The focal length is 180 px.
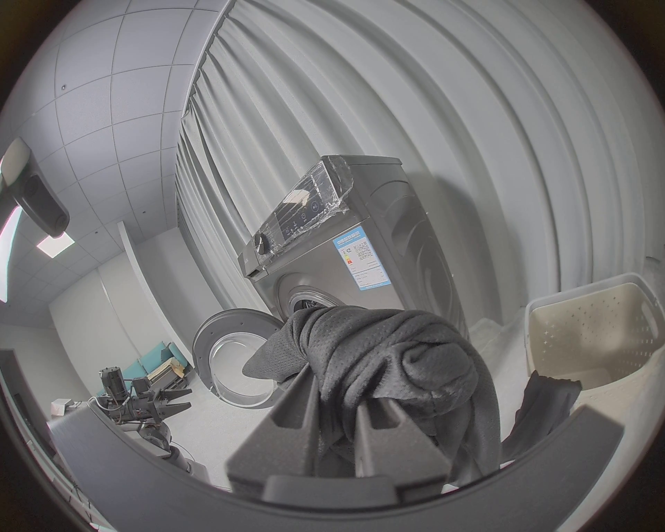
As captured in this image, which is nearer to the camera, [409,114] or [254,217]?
[409,114]

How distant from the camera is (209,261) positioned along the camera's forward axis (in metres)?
2.21

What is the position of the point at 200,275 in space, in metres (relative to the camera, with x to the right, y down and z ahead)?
(-3.037, 0.239, 3.562)

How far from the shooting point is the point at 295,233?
36.5cm

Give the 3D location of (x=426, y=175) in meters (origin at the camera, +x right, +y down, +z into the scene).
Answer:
(0.380, -0.366, 0.633)

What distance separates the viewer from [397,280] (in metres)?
0.30

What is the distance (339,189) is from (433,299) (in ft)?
1.06

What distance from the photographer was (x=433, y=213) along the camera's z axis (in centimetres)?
65.1

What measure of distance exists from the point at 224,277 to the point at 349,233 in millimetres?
2294

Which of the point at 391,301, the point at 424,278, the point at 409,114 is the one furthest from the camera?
the point at 409,114

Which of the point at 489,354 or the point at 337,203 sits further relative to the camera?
the point at 489,354

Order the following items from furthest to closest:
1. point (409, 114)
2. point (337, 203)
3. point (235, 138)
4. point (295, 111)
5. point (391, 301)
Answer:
1. point (235, 138)
2. point (295, 111)
3. point (409, 114)
4. point (391, 301)
5. point (337, 203)

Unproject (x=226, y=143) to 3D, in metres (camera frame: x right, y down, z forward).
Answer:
(-0.855, -0.976, 1.143)

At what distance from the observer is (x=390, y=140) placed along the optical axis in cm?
61.3

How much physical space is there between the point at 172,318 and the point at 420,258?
4.39m

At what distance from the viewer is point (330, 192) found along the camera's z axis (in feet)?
0.90

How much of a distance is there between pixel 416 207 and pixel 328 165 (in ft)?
1.11

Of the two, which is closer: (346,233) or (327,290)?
(346,233)

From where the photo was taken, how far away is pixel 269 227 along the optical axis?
0.43m

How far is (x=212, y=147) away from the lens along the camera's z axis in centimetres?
126.3

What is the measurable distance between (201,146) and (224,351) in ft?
6.18

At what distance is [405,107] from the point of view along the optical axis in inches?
20.85

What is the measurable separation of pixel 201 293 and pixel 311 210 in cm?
432.5
